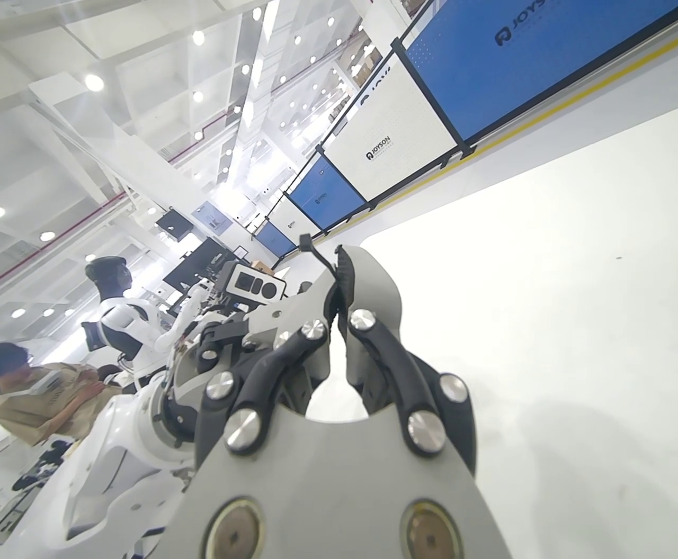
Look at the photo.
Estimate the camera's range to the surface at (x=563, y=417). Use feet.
0.6
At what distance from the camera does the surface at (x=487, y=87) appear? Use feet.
6.0
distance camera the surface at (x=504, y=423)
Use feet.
0.6
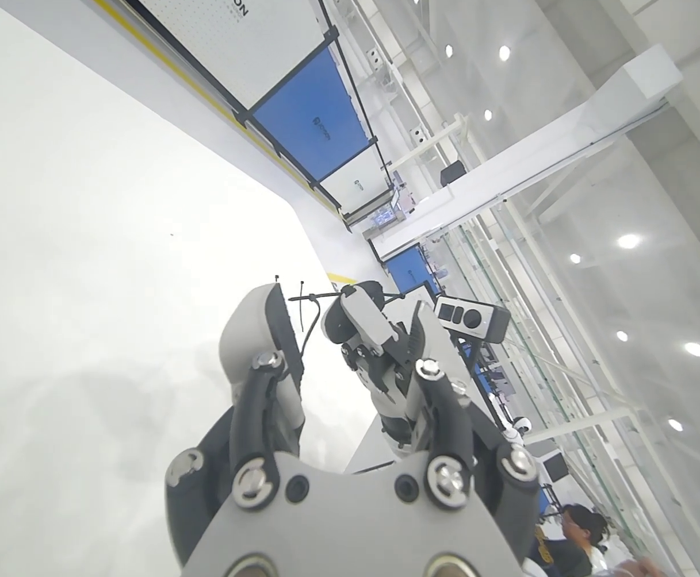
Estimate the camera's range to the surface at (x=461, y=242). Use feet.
16.3
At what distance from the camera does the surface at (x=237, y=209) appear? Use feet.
1.5
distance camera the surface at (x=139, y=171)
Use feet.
1.0
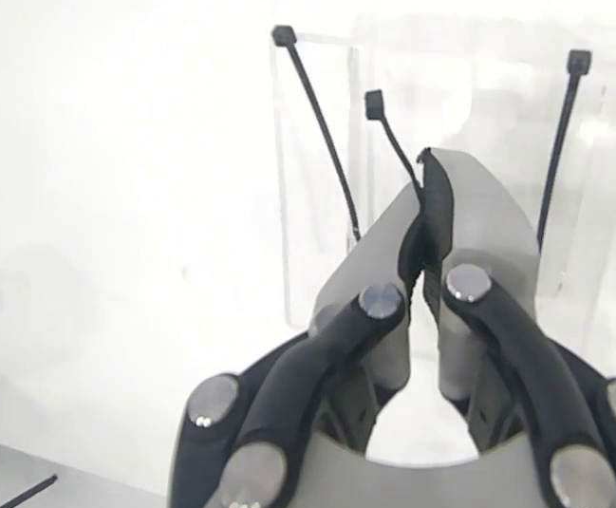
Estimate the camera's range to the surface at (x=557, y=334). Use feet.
0.5
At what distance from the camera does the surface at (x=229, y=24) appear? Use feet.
0.5
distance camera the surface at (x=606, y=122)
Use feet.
0.4
